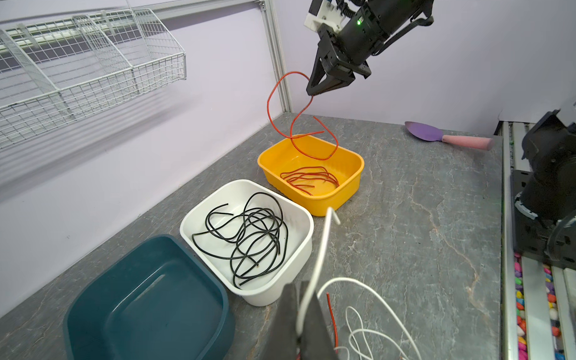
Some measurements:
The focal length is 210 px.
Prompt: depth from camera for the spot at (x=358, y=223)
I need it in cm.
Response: 40.4 cm

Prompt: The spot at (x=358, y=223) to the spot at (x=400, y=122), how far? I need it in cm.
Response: 46.6 cm

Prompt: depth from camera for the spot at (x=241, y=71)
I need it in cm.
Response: 75.0 cm

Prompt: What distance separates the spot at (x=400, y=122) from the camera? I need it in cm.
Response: 70.0 cm

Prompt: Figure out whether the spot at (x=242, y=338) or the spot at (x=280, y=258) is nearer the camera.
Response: the spot at (x=242, y=338)

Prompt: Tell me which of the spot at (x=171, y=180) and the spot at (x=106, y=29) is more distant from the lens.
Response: the spot at (x=171, y=180)

